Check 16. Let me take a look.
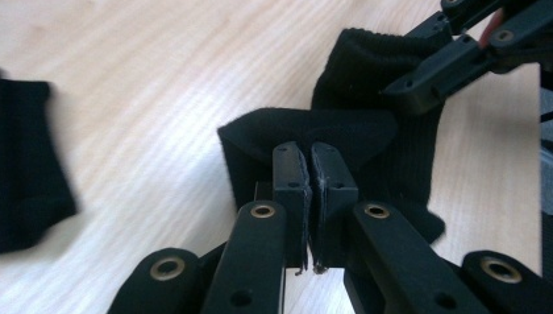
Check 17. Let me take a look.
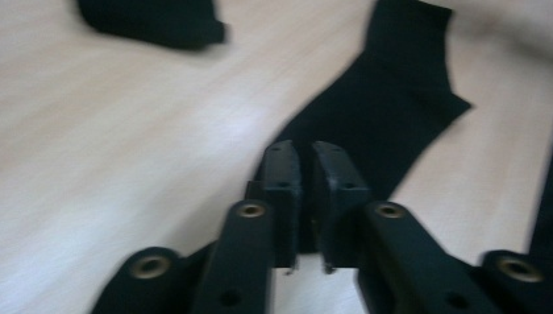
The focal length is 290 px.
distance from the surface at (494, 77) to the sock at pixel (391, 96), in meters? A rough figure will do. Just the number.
0.12

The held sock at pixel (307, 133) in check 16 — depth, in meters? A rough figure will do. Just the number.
0.11

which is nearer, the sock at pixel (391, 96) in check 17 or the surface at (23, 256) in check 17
surface at (23, 256) in check 17

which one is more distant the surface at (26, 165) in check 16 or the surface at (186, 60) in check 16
surface at (186, 60) in check 16

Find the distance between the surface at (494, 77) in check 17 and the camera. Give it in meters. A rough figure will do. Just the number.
0.25

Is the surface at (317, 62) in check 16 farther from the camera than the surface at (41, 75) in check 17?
Yep

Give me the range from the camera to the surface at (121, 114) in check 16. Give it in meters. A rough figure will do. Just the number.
0.17

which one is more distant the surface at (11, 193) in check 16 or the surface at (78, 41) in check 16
surface at (78, 41) in check 16

